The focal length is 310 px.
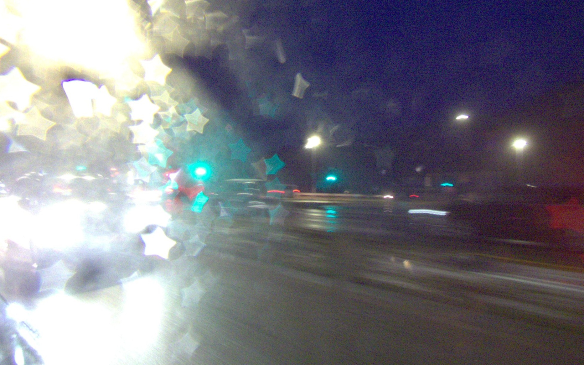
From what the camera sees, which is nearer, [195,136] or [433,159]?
[195,136]

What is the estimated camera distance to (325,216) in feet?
48.0

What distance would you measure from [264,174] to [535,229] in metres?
67.4

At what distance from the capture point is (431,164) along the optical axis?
31.4 metres

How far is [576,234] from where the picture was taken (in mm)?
6327

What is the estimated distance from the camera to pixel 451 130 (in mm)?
30255

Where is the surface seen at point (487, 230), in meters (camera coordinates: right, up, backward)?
(4.51, -1.08, -7.27)

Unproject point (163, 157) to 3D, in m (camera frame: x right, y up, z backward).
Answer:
(-4.79, 0.92, -11.60)

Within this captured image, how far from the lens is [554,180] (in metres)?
6.64

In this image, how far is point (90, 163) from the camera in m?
16.2

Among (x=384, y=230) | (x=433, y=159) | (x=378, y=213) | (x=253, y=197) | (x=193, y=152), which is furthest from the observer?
(x=433, y=159)

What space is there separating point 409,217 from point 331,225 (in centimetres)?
480

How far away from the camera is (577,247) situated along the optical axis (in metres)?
6.40

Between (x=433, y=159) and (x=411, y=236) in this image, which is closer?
(x=411, y=236)

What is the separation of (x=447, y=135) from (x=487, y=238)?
2589cm

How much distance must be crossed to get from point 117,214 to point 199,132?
71.5 feet

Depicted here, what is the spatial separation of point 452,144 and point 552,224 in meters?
26.2

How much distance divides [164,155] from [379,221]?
8.48 meters

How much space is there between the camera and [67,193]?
786 centimetres

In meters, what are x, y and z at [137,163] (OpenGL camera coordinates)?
(-18.94, 2.23, -38.13)

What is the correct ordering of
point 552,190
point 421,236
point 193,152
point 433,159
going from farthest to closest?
point 433,159 > point 193,152 > point 421,236 > point 552,190

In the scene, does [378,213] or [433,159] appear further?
[433,159]

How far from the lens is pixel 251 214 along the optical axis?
13322 millimetres
